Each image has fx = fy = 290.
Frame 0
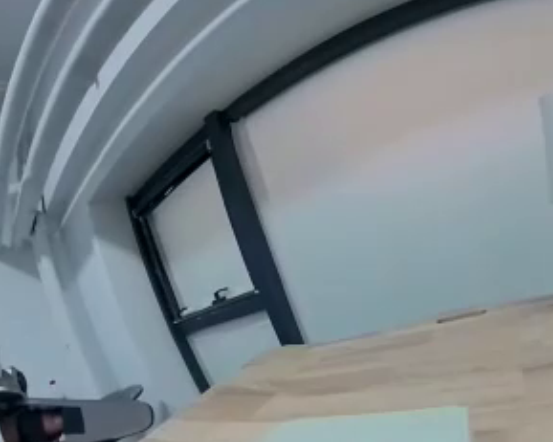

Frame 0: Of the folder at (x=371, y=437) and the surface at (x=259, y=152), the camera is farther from the surface at (x=259, y=152).
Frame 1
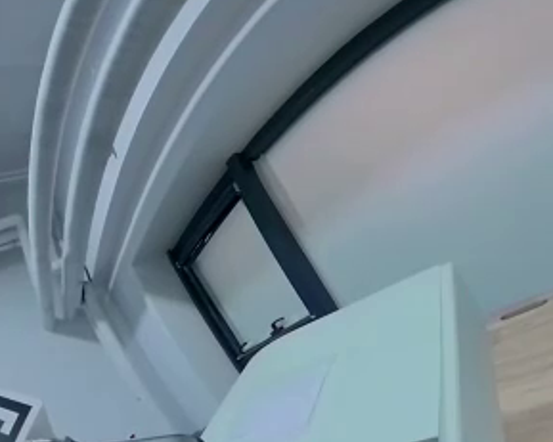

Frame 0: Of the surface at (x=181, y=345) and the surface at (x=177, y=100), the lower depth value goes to the surface at (x=177, y=100).
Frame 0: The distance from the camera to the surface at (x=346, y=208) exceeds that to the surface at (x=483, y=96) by 314 millimetres.
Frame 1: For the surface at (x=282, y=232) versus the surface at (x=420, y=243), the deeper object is the surface at (x=282, y=232).
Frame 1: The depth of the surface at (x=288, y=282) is 1434 millimetres.
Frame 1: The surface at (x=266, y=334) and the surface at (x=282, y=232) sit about 640 millimetres from each other.
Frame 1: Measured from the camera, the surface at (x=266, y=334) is 1625 millimetres away.
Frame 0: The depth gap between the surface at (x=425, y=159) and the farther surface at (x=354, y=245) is 175 millimetres.
